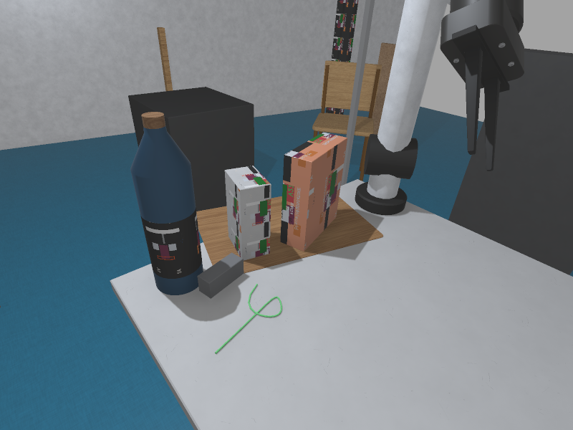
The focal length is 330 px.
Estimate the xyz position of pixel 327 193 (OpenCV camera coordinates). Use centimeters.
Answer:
(9.1, -4.7, 73.8)

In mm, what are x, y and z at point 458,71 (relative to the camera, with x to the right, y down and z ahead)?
(175, -147, 341)

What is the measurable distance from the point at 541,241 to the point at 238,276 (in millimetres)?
1604

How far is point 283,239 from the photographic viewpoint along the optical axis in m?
0.74

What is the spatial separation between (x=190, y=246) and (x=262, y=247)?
172 millimetres

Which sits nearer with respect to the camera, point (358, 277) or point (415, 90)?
point (358, 277)

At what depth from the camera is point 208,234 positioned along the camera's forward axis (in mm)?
760

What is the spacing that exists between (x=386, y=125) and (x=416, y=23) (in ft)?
0.69

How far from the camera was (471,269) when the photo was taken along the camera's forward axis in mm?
699

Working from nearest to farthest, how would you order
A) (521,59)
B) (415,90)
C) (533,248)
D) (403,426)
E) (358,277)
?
1. (521,59)
2. (403,426)
3. (358,277)
4. (415,90)
5. (533,248)

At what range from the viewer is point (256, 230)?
0.66 meters

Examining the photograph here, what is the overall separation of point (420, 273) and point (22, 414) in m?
1.34

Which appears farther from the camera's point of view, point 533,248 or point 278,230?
point 533,248

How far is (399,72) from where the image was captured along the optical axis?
706 millimetres

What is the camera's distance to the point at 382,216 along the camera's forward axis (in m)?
0.86

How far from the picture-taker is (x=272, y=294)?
612mm

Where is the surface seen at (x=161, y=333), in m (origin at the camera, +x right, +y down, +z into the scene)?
(-0.199, 0.189, 0.531)

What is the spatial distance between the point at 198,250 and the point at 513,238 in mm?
1681

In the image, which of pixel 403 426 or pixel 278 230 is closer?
pixel 403 426

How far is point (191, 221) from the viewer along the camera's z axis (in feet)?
1.80

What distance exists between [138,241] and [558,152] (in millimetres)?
2114

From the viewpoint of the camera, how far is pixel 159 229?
525 millimetres

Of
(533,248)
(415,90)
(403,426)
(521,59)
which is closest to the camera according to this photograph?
(521,59)
